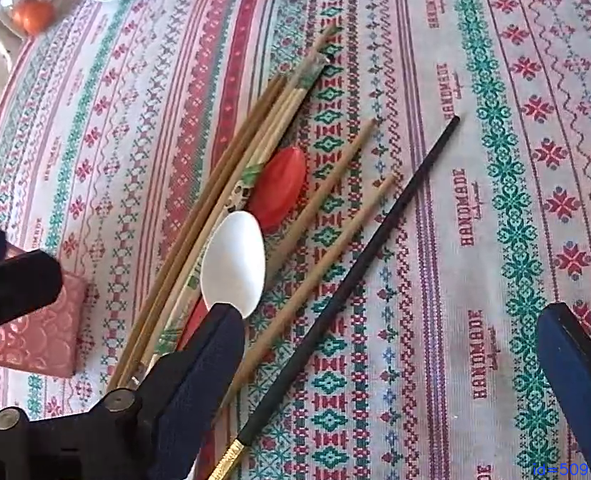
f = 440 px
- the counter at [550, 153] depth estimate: 18.9 centimeters
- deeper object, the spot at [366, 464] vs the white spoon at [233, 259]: the white spoon at [233, 259]
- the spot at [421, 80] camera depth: 23.1 centimeters
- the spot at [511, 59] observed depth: 21.3 centimeters
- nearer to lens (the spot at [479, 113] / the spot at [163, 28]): the spot at [479, 113]
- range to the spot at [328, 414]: 19.2 centimeters
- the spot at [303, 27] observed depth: 27.6 centimeters
